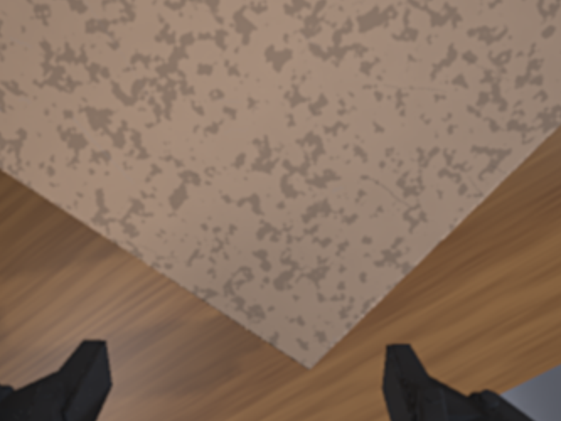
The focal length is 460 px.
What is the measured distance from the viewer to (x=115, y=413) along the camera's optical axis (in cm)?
21.4

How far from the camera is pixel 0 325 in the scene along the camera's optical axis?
0.195 metres

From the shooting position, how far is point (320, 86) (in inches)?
3.01

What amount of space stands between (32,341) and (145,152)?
0.157 m

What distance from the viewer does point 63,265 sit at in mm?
183

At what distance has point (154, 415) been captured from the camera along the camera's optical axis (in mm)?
214

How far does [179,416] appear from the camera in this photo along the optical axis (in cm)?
21.4

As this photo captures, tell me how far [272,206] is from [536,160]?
0.121m

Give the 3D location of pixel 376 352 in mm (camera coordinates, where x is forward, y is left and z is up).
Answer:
(197, -40, -59)

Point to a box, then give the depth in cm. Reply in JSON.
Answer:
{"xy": [268, 44], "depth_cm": 7.4}

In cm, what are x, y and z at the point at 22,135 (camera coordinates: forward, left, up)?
(8.1, 4.6, 1.4)

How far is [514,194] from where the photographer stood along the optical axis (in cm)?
16.7

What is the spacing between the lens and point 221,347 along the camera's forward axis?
7.78 inches
